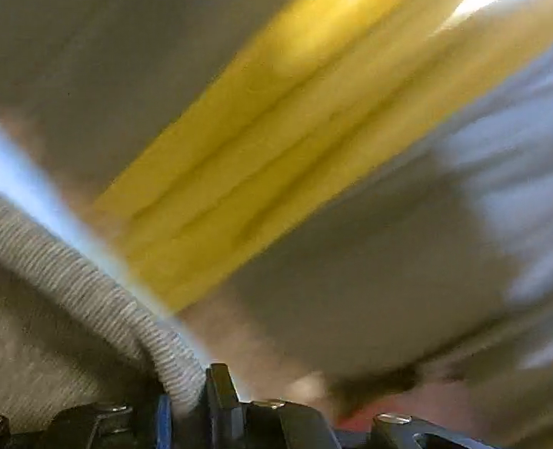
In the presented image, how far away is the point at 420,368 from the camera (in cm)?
128.5

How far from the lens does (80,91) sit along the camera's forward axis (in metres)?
1.105

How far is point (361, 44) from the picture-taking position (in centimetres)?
101.7

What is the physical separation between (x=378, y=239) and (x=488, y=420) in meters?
0.624

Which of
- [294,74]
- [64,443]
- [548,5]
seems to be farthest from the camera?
[294,74]

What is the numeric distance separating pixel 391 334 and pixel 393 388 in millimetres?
132

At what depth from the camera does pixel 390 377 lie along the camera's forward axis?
130.6cm

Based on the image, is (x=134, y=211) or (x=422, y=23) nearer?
(x=422, y=23)

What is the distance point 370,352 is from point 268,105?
614mm

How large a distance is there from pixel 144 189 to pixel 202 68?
0.978 feet

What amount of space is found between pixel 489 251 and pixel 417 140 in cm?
33.6

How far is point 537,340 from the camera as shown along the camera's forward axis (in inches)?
50.02

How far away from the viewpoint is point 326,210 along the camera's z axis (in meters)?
1.186

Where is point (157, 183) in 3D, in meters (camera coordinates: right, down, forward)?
(-0.252, -0.088, 1.193)

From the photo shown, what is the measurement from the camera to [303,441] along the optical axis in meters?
0.088

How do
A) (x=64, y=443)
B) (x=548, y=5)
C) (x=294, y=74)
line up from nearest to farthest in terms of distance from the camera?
(x=64, y=443)
(x=548, y=5)
(x=294, y=74)

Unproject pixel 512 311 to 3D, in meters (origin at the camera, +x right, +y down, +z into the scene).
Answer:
(0.557, 0.198, 1.243)

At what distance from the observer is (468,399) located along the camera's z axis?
132.7 centimetres

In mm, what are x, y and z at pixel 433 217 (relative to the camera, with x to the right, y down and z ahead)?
(335, -15, 1185)

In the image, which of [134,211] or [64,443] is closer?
[64,443]

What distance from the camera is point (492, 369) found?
4.295ft

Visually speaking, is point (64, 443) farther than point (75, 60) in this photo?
No

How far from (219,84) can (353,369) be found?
722 millimetres
